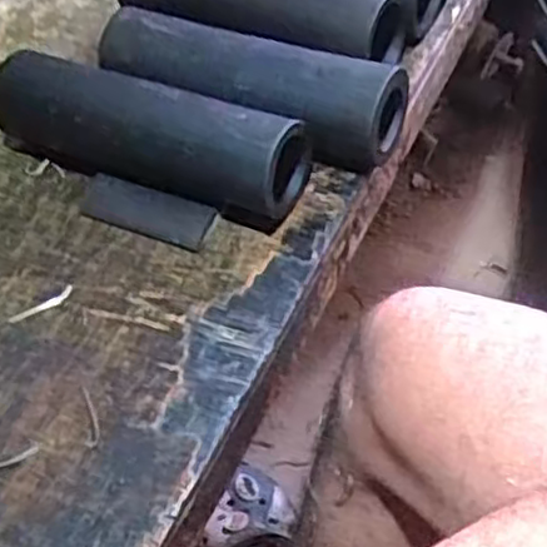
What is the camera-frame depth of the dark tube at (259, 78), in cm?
48.7
